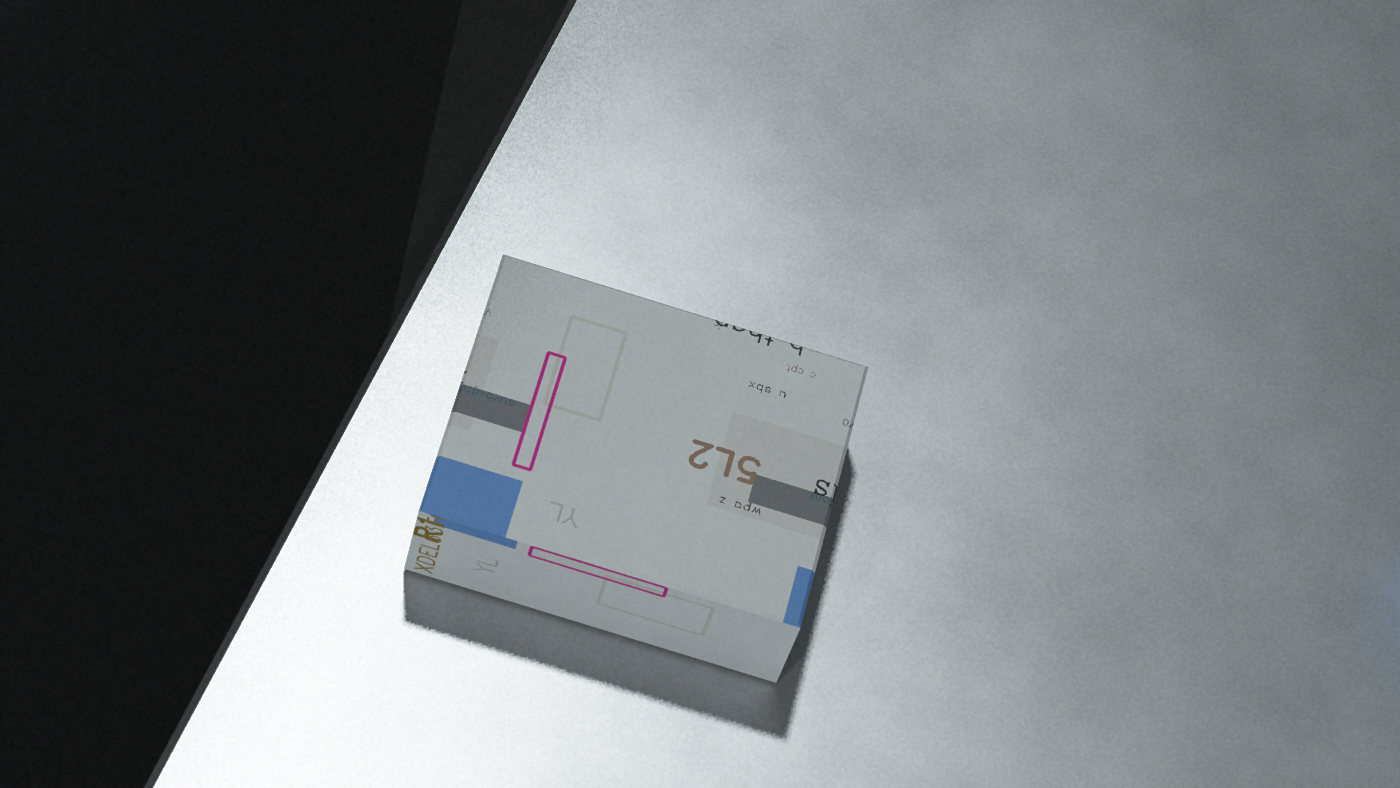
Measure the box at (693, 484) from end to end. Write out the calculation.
True span ≈ 8.2 cm
Edges: (451, 410), (826, 526)
Apparent span = √((826 − 451)² + (526 − 410)²) = 393 px
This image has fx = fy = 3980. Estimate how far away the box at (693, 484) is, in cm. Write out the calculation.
Depth = focal length × true span ÷ apparent span = 3980 × 8.2 ÷ 393 = 83.0 cm
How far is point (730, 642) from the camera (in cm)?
83.7
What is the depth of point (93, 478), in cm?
121.5
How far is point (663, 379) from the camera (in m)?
0.85
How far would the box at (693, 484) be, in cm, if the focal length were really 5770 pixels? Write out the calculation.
Depth = focal length × true span ÷ apparent span = 5770 × 8.2 ÷ 393 = 120.4 cm
